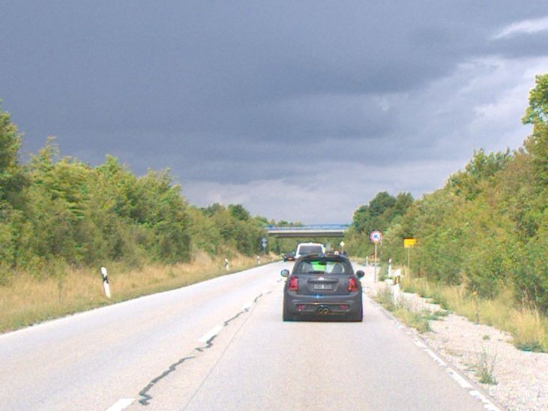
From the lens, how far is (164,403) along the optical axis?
40.0 feet

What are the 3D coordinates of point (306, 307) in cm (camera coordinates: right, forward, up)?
(67, 2493, -201)

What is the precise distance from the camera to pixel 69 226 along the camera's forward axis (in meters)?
50.9

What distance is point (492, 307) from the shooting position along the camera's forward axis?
1352 inches

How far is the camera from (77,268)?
171ft

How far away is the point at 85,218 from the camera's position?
5421 cm

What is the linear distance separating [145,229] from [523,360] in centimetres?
5900

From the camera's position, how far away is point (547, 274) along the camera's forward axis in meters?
28.1

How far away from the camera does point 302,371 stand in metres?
15.5

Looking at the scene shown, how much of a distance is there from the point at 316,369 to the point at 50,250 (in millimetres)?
34092

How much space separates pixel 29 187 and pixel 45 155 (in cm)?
904

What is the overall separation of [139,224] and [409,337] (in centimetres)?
5524

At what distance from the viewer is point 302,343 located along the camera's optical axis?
2032 centimetres

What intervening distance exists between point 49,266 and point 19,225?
455 centimetres

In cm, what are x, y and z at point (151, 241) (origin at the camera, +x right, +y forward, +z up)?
(-772, 7724, -221)

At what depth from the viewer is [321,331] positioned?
23.4m

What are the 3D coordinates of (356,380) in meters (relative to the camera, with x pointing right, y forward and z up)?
(0.99, 14.48, -2.00)

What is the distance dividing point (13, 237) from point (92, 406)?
3129 centimetres
